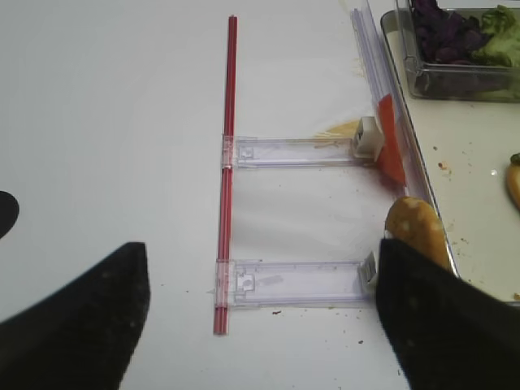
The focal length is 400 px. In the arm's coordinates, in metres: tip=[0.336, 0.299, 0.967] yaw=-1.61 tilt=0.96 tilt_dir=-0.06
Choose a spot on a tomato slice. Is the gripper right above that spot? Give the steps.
Tomato slice: pixel (390, 146)
Spot straight below the gripper: (252, 372)
Gap right in the image ~ 0.122 m
Gap up in the image ~ 0.176 m
Image right, in the arm's axes = (cos(yaw), sin(yaw)) = (cos(-1.61), sin(-1.61)) = (-0.039, -0.999)
Image up, in the arm's axes = (-sin(yaw), cos(yaw)) = (0.999, -0.039)
Move = gap right * image right + gap up * image up = 0.122 * (-0.039, -0.999) + 0.176 * (0.999, -0.039) = (0.171, -0.129) m
New position = tip + move = (0.336, 0.299) + (0.171, -0.129) = (0.507, 0.170) m
Length of the move = sqrt(0.171**2 + (-0.129)**2) = 0.214 m
Lined up (within 0.02 m)? 0.214 >= 0.02, so no
